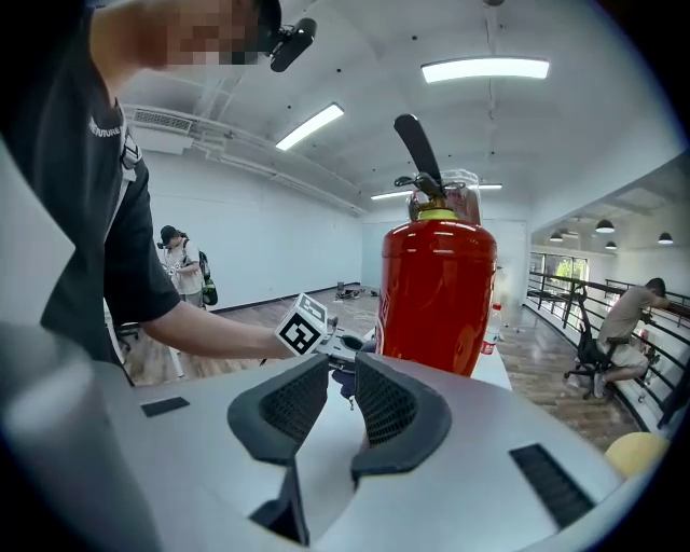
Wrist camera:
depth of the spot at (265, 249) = 3.4 m
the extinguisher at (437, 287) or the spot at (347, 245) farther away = the spot at (347, 245)
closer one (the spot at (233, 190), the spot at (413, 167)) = the spot at (233, 190)
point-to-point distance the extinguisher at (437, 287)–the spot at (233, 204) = 3.7 m
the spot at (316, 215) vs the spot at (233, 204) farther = the spot at (316, 215)
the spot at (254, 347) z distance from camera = 0.3 m
